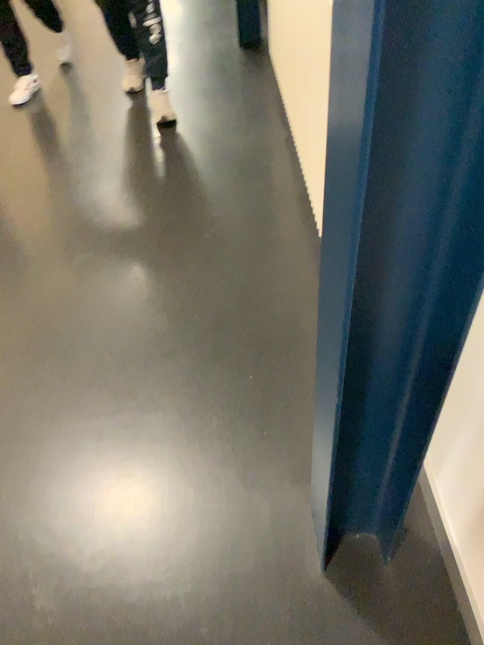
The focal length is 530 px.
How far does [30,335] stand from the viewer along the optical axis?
5.97 ft

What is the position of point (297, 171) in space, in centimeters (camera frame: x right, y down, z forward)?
(26, -65, 241)

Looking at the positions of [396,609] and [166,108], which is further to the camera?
[166,108]

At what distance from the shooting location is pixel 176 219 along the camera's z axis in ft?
7.31

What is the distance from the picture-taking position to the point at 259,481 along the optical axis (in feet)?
4.53

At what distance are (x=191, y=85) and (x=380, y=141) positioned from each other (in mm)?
2911

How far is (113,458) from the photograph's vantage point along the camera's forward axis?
146 cm

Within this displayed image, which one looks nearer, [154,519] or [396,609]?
[396,609]

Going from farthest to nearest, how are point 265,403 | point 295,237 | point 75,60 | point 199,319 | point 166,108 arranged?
point 75,60 → point 166,108 → point 295,237 → point 199,319 → point 265,403

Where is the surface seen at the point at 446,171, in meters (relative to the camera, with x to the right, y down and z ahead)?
(0.21, -0.15, 0.56)

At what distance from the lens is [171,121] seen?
112 inches

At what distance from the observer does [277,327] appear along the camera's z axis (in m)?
1.76

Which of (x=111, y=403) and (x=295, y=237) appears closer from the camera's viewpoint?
(x=111, y=403)

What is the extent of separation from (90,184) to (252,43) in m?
1.75

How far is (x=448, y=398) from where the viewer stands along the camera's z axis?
1.10m

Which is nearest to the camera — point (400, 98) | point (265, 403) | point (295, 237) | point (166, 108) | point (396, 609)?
point (400, 98)

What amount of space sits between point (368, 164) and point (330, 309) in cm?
20

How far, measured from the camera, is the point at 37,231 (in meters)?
2.26

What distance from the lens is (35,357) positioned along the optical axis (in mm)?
1749

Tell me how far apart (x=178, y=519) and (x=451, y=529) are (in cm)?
63

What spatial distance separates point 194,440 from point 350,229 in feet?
3.35

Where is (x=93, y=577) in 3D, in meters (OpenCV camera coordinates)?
(-0.35, 0.61, 1.25)

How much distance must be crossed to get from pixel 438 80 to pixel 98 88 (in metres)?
3.20
